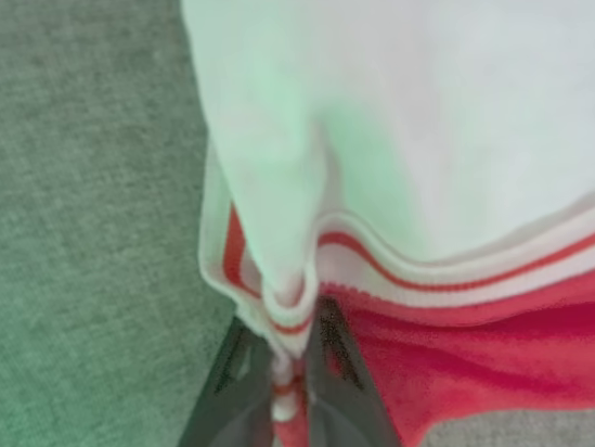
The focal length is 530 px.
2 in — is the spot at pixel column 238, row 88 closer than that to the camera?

no

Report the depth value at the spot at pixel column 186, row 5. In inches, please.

2.7 in

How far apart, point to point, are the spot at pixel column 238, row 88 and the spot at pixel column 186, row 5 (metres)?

0.012 m

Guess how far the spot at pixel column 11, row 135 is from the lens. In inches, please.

2.8 in

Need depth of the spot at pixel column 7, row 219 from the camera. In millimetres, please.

74 mm

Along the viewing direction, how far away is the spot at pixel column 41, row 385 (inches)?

3.2 in

